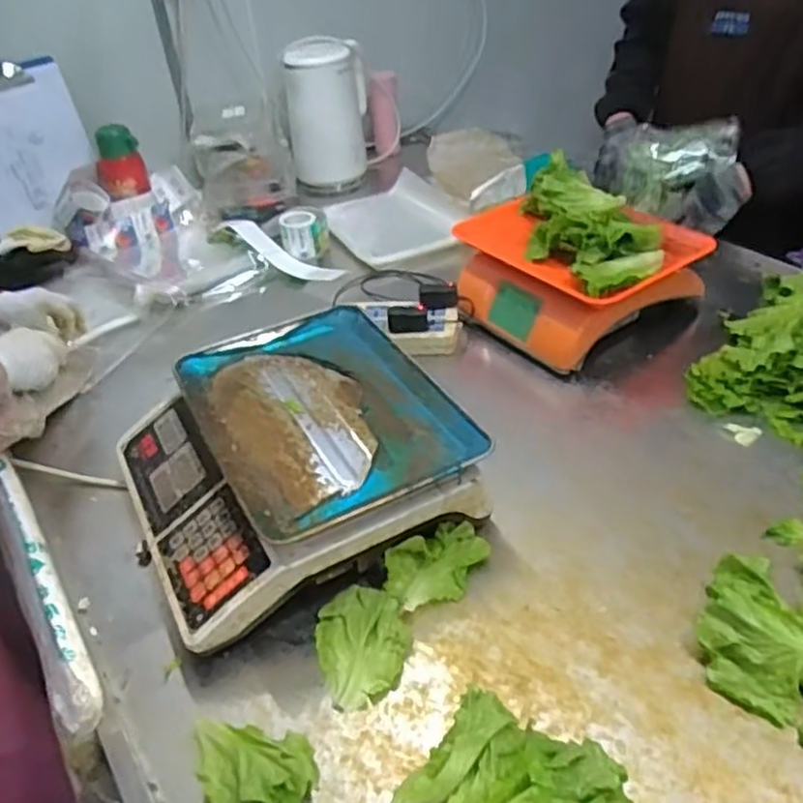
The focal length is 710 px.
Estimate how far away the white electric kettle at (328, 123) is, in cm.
140.7
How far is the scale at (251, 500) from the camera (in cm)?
76.4
